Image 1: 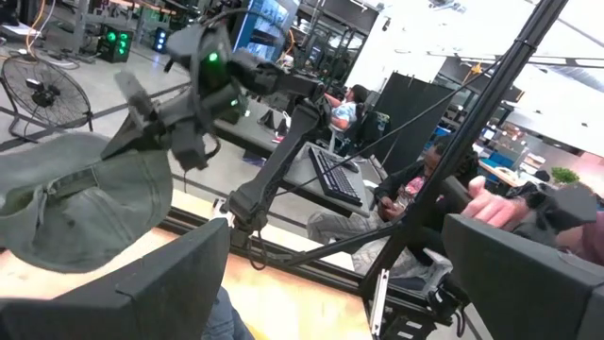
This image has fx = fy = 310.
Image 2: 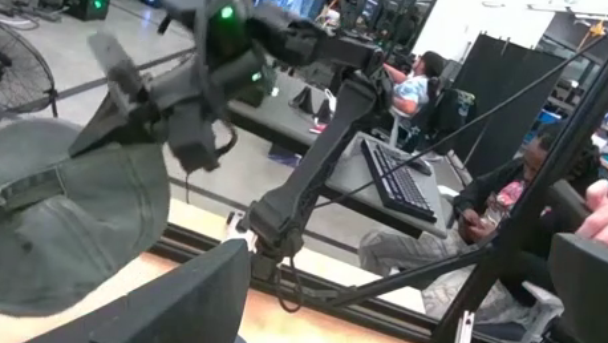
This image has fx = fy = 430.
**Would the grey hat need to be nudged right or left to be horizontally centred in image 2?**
right

